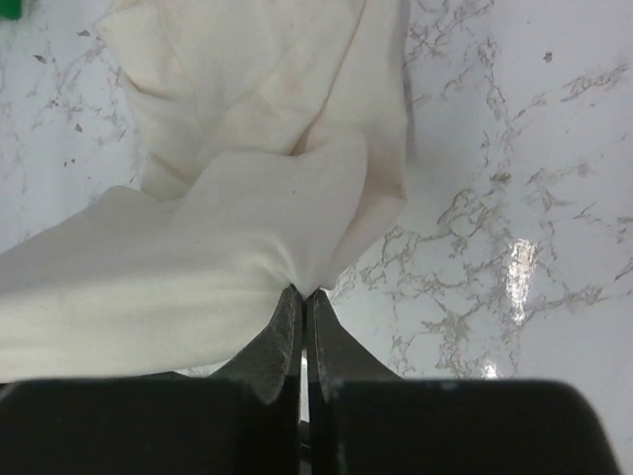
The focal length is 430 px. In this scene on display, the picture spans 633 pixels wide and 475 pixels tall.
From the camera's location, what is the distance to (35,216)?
1.521 ft

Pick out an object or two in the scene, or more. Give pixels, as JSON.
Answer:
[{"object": "shirt", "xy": [248, 171]}]

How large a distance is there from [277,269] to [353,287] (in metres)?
0.202

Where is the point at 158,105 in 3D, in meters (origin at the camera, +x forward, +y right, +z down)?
(0.370, -0.137, -0.114)

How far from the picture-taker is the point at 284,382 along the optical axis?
2.86 inches

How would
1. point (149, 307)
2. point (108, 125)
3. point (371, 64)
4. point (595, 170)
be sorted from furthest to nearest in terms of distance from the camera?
point (108, 125), point (371, 64), point (595, 170), point (149, 307)

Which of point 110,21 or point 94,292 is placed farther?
point 110,21

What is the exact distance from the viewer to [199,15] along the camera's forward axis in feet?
1.147

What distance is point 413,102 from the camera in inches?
12.37

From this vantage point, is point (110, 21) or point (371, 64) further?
point (110, 21)

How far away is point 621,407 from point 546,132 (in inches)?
7.49

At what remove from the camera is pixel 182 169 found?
37.1 cm

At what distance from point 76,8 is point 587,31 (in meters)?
0.445

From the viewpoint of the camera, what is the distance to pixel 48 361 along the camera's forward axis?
17.6 centimetres

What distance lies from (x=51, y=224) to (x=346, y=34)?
366 millimetres

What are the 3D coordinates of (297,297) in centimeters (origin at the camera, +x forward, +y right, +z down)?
(13.6, -0.6, 1.9)

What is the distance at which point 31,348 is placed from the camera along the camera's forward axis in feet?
0.578

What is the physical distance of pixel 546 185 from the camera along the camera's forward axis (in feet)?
0.947
